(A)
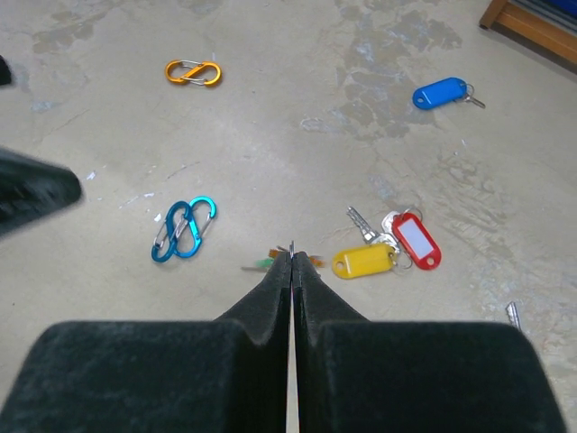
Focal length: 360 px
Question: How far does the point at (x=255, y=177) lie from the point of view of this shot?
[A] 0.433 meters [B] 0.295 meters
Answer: [B]

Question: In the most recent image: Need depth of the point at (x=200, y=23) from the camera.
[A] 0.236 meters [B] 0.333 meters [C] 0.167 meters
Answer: [B]

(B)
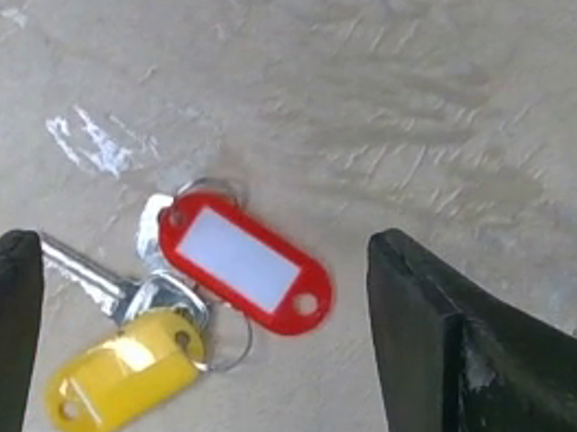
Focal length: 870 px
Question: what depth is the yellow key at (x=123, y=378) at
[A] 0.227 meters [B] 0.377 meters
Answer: [A]

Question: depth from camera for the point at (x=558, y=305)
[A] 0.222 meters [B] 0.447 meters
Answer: [A]

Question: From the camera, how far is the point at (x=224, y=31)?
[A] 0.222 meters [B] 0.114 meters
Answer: [A]

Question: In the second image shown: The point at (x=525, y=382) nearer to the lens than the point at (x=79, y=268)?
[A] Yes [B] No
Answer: [A]

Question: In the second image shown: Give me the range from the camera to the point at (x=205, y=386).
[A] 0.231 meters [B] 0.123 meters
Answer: [A]

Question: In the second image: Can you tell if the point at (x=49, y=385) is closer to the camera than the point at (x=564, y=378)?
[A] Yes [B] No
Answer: [B]

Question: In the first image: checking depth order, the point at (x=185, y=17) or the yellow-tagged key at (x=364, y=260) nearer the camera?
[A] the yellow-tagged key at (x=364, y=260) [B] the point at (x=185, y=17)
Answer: [A]

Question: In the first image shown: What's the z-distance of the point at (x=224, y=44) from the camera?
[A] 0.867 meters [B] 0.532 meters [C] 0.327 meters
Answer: [C]

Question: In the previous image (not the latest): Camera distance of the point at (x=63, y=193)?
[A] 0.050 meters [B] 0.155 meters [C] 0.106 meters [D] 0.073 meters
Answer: [C]

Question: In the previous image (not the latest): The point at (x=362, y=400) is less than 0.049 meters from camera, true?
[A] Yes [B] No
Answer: [A]

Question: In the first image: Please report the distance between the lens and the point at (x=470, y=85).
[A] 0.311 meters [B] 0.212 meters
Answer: [A]

